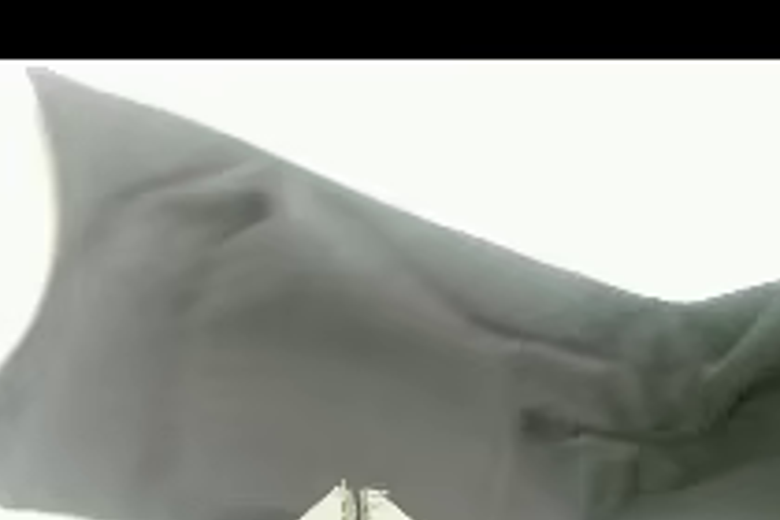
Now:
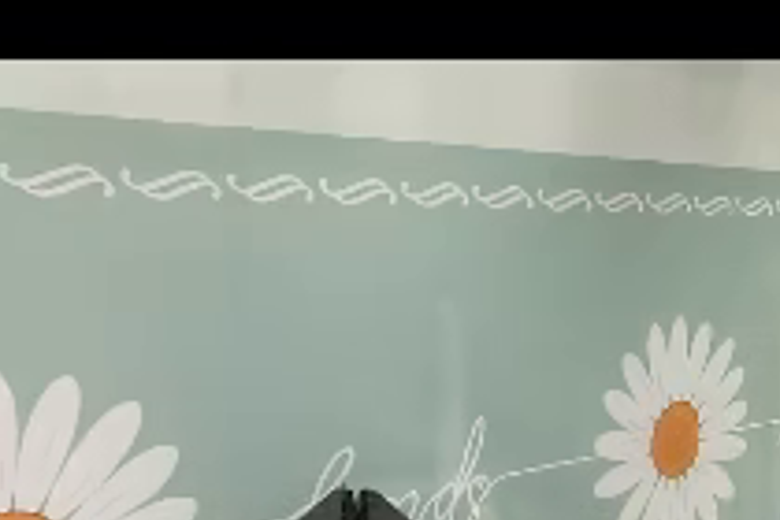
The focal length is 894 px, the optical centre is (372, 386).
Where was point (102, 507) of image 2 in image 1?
out of view
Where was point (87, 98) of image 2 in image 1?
out of view
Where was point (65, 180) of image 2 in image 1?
out of view
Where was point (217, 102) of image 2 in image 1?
out of view
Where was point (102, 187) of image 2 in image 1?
out of view
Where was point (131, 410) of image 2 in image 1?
out of view
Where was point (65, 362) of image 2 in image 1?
out of view
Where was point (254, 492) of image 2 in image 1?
out of view
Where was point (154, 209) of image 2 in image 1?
out of view
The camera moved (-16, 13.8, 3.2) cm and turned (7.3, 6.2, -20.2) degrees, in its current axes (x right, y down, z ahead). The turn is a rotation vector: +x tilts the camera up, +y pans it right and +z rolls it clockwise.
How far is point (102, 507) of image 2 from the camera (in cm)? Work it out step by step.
Match in image 1: out of view, so can't triangulate
Depth by eye ≈ 27.1 cm
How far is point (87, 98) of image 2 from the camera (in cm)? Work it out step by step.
Match in image 1: out of view, so can't triangulate
Depth by eye ≈ 25.4 cm
